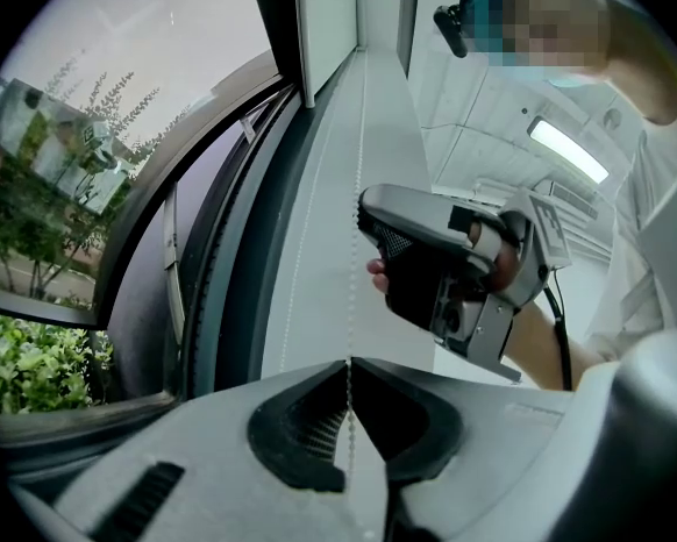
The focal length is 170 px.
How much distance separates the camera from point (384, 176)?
27.3 cm

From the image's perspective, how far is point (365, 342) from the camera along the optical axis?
20.8 cm

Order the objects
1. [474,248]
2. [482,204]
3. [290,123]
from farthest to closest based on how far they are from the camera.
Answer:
[482,204]
[290,123]
[474,248]

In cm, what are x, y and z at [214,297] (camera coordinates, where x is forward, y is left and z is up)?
(17.3, 14.0, -2.9)

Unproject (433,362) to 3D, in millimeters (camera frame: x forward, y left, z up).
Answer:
(187, -119, -114)

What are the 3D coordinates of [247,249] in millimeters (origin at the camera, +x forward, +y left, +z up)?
(223, 124, 30)

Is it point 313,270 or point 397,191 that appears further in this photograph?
point 313,270

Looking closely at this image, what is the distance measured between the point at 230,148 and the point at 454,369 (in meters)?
2.074

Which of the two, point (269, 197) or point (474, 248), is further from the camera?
point (269, 197)

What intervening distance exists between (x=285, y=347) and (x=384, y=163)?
0.339 m

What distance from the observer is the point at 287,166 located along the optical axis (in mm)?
258

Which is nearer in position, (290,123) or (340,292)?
(340,292)

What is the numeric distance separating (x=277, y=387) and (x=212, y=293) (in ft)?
0.506

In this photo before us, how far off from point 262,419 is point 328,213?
26.1 cm

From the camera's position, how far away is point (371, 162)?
0.286 metres

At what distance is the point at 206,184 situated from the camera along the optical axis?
27.2 cm

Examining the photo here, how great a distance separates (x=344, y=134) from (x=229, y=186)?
26.3 centimetres

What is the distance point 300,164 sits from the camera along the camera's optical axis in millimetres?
277

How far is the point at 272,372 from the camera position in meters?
0.210

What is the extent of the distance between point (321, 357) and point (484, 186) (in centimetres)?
210.3

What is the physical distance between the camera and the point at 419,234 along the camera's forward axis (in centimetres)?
10.4

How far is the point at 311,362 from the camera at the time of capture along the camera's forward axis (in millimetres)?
208

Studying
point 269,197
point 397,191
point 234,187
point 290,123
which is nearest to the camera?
point 397,191
